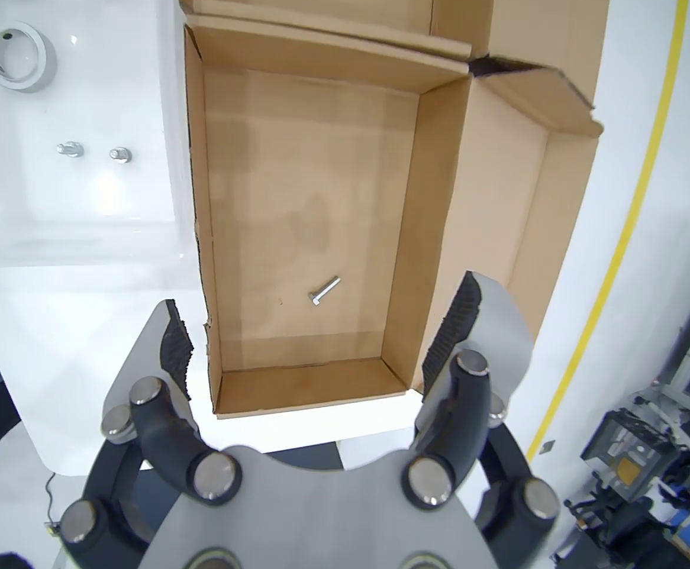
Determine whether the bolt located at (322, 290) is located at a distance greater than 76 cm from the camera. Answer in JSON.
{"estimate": false}

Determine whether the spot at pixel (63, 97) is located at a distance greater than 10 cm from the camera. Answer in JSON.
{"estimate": true}

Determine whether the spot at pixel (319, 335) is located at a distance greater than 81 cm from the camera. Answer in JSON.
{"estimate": false}

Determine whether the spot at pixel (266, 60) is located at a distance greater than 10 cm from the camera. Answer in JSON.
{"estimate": true}

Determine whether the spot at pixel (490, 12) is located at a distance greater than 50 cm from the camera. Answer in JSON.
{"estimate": false}

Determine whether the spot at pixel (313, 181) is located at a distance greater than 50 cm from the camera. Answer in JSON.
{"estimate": false}

